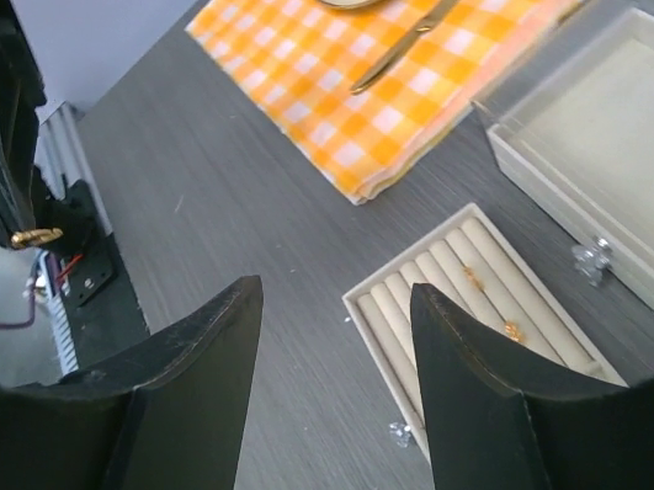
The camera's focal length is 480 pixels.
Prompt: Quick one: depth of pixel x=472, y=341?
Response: ~9 centimeters

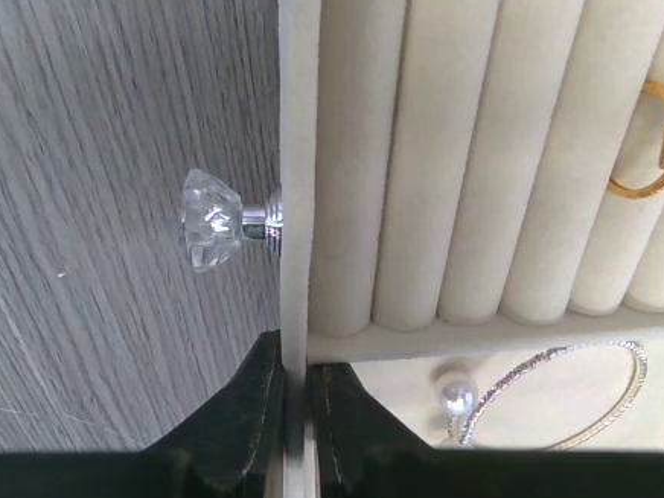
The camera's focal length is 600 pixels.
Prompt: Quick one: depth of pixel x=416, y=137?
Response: ~10 centimeters

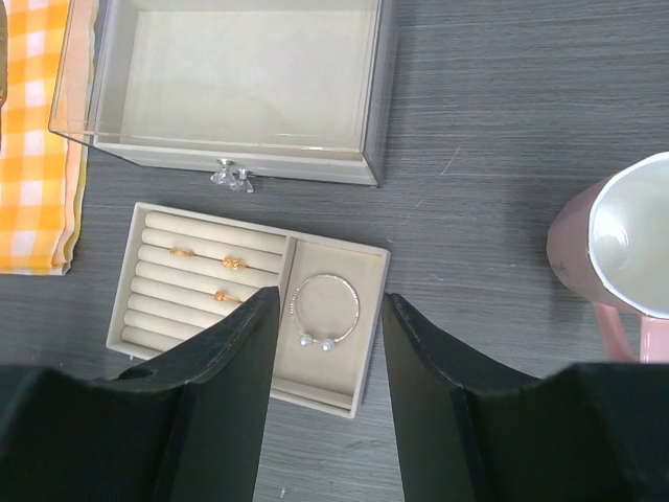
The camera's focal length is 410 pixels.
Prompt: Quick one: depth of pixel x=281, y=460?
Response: ~35 centimeters

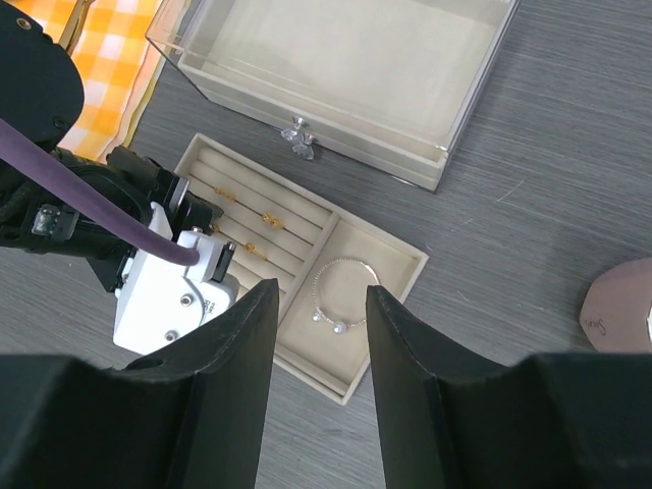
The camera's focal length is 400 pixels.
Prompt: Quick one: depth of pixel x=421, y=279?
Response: ~33 centimeters

